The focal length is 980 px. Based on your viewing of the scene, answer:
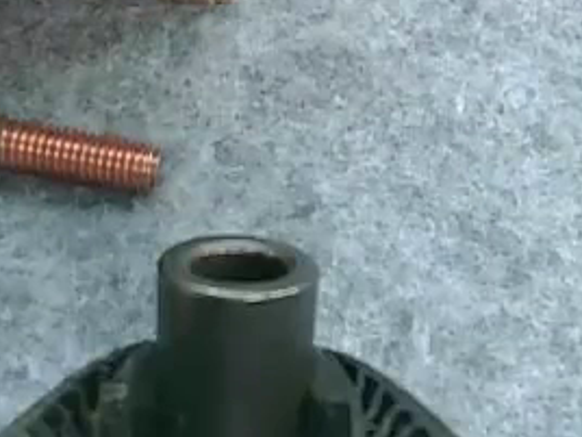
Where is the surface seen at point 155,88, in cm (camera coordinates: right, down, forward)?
(-2.4, -2.3, 17.8)

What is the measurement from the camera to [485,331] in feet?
0.54

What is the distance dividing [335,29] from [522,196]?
46 mm

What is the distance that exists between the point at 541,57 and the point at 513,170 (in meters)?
0.02

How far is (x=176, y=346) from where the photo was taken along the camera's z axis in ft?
0.38

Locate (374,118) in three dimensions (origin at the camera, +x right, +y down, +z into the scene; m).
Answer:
(0.015, -0.018, 0.178)

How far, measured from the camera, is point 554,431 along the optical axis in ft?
0.52

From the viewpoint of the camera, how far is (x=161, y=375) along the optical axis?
0.383 ft

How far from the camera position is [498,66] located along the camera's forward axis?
0.18m

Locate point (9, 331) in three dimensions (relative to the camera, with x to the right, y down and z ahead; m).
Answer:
(-0.045, 0.018, 0.161)

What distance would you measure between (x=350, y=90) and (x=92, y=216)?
51mm

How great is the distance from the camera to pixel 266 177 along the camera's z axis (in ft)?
0.57

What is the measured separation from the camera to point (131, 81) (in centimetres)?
17.9

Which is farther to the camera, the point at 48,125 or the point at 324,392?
the point at 48,125

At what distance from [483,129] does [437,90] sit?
0.036 feet

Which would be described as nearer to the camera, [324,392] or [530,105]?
[324,392]

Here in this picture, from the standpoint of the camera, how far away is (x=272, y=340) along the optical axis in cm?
11.3

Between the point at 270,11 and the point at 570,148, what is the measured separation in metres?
0.06

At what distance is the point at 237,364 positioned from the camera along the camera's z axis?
0.11 m
